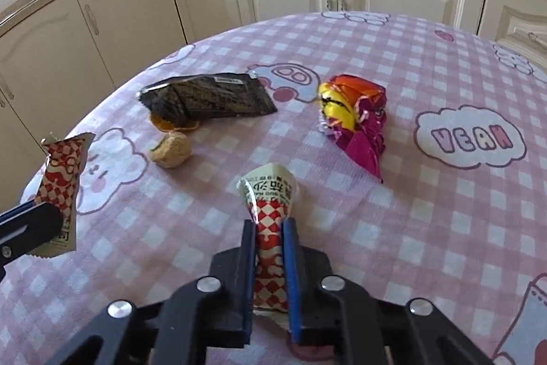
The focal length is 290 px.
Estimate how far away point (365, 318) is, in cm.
6.3
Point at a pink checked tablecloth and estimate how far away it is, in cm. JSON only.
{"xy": [427, 218], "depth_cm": 12.9}
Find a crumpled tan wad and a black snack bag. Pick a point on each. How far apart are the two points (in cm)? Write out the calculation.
Crumpled tan wad: pixel (171, 149), depth ≈ 16.3 cm
Black snack bag: pixel (207, 100), depth ≈ 18.4 cm
Difference across the image ≈ 3.7 cm
Depth difference = 18.4 - 16.3 = 2.1 cm
Straight-line distance = √(difference across the image² + depth difference²) = √(3.7² + 2.1²) = 4.3 cm
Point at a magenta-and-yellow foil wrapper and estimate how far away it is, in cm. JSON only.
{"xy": [351, 118], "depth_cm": 14.3}
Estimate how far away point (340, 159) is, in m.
0.161
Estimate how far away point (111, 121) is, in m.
0.210
